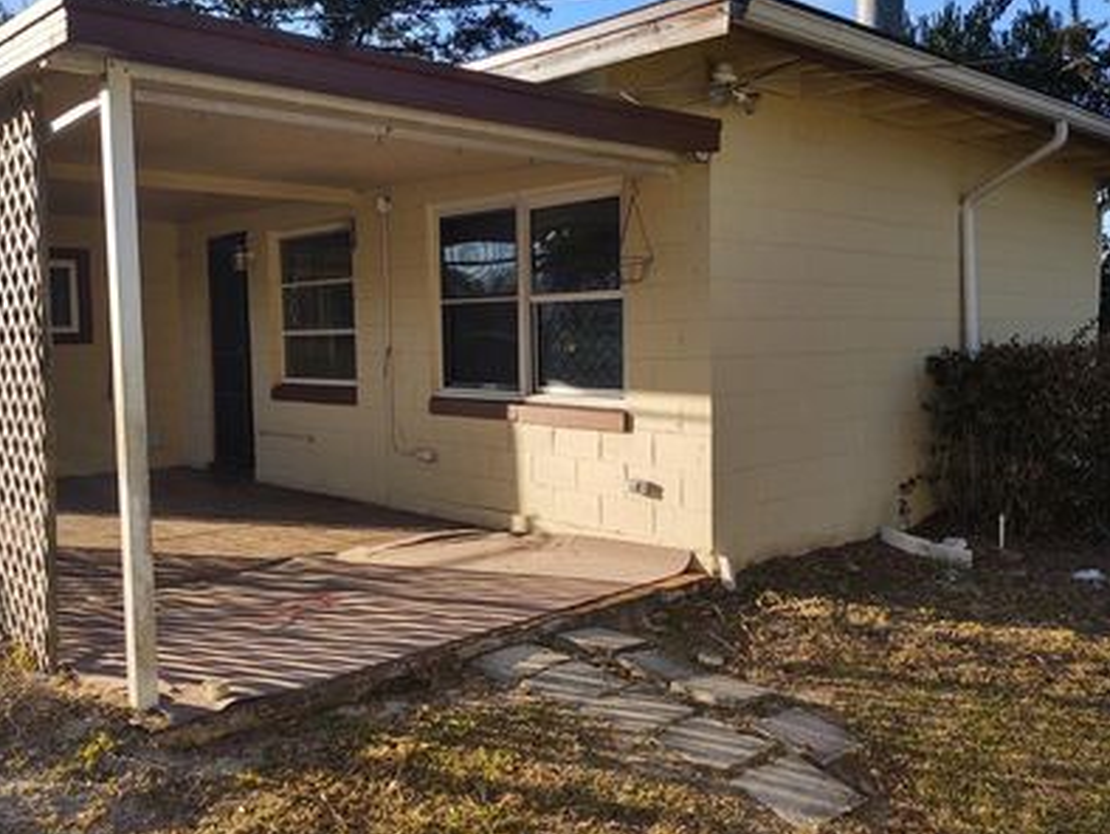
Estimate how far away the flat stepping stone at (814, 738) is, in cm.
401.2
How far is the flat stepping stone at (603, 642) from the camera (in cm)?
494.1
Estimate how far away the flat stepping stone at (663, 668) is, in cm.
469.9
